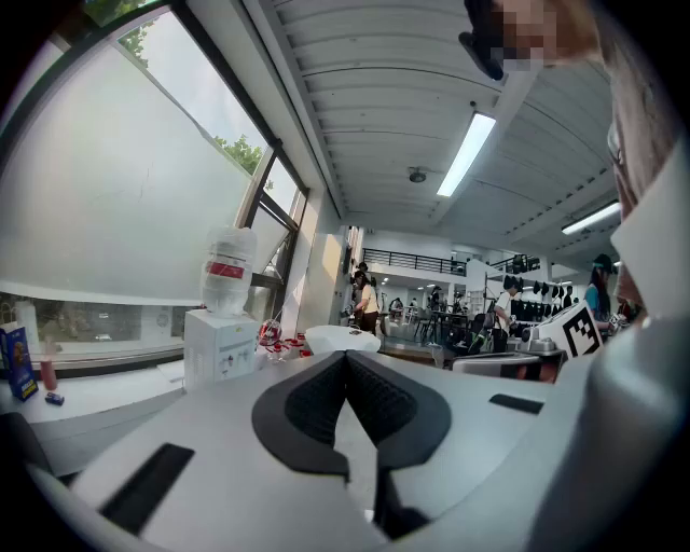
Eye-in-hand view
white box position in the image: x=221, y=346
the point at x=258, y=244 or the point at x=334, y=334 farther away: the point at x=258, y=244
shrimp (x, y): no shrimp in this image
